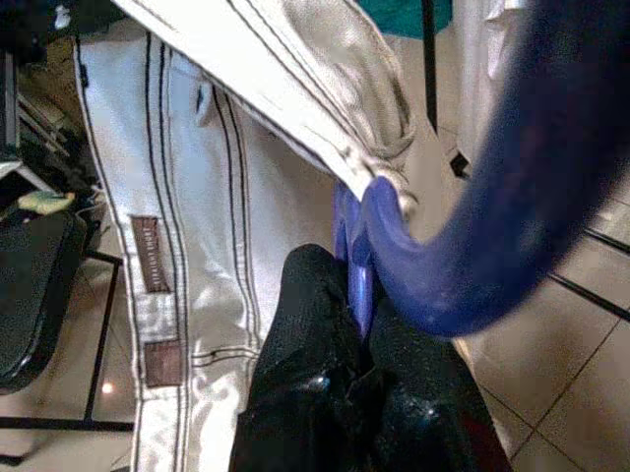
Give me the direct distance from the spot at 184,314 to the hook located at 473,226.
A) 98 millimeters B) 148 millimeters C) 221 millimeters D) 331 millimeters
B
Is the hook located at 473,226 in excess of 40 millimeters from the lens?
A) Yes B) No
A
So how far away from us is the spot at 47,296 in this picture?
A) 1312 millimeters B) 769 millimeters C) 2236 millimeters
B
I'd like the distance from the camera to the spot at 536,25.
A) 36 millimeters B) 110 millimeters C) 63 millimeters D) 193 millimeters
C
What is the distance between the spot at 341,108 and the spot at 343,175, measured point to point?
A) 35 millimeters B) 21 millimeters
B
